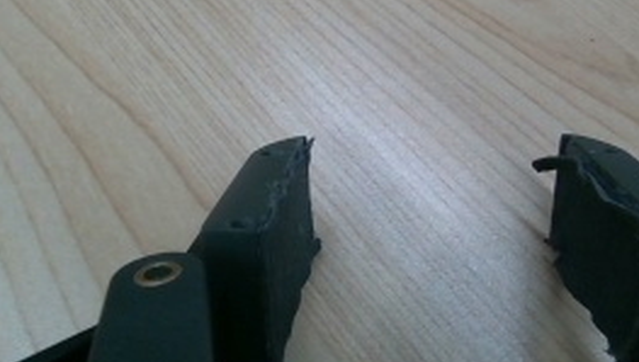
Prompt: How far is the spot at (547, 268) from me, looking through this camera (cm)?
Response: About 10.3 centimeters

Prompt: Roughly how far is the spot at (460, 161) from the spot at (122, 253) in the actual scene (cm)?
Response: About 7.5 centimeters

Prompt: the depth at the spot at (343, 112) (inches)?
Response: About 4.9 inches

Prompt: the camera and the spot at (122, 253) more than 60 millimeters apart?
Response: Yes

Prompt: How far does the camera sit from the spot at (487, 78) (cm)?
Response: About 12.2 centimeters

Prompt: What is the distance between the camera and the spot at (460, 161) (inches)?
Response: About 4.5 inches

